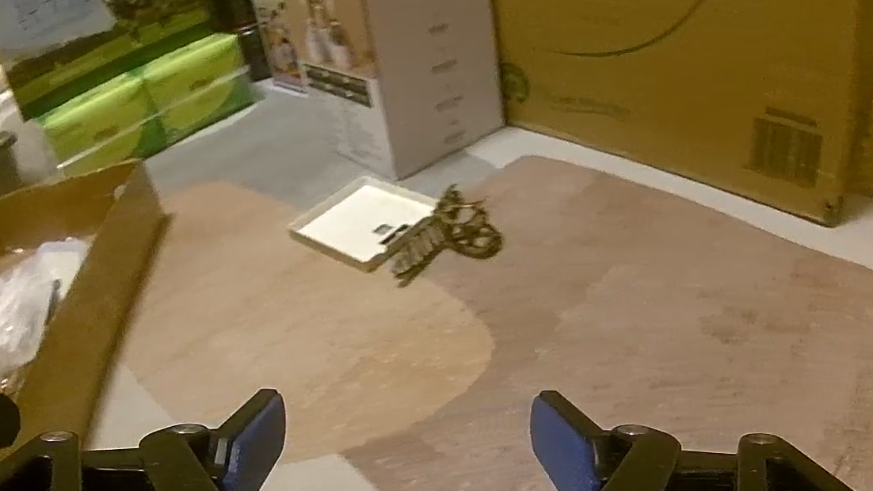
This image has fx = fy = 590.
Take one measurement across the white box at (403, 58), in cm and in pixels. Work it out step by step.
Physical size ≈ 17.3 cm
Endpoints: (303, 69), (495, 48)
Size in pixels = √((495 − 303)² + (69 − 48)²) = 193 px
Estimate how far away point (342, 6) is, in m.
0.425
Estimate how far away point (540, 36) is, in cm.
46.5
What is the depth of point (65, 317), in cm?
32.1
